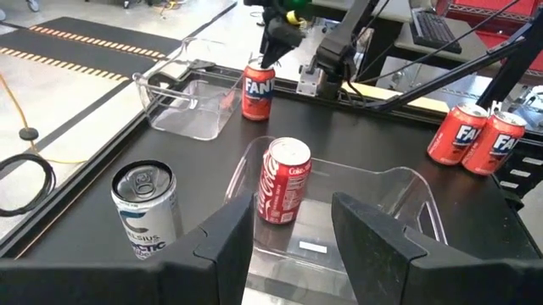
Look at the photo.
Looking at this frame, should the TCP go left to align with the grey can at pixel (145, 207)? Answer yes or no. yes
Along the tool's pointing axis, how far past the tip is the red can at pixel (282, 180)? 0.224 meters
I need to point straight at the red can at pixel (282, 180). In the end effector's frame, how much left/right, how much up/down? right: 0.001 meters, down: 0.094 meters
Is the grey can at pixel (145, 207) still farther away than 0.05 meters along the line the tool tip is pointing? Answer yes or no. yes
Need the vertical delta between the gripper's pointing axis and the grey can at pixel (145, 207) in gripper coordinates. down: 0.072 meters
